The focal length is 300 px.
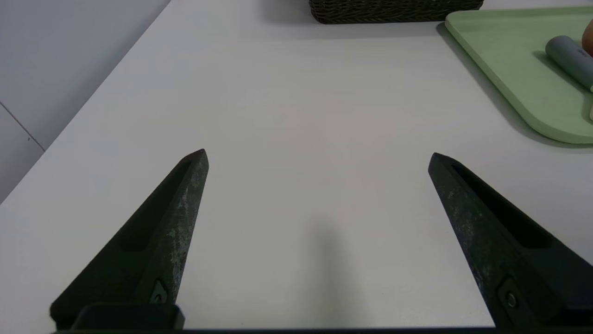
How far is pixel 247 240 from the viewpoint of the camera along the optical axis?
19.3 centimetres

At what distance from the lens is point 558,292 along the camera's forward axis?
2.49 inches

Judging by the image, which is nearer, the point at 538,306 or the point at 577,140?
the point at 538,306

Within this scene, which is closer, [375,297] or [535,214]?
[375,297]

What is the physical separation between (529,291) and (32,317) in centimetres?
22.9

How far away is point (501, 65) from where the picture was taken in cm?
32.7

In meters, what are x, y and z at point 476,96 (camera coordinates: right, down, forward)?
(0.177, -0.072, 0.292)

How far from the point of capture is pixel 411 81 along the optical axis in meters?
0.32

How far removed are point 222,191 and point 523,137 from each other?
25.2cm

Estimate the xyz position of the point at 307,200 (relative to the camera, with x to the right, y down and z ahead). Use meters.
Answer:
(0.008, 0.022, 0.213)

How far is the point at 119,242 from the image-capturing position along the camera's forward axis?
7.6cm

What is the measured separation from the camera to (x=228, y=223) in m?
0.20

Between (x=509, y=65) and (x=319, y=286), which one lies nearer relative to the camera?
(x=319, y=286)

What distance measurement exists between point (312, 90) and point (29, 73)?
26.0cm

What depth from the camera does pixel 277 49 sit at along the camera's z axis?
0.38 meters

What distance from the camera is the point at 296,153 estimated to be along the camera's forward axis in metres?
0.25

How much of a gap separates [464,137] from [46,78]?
38.6 cm
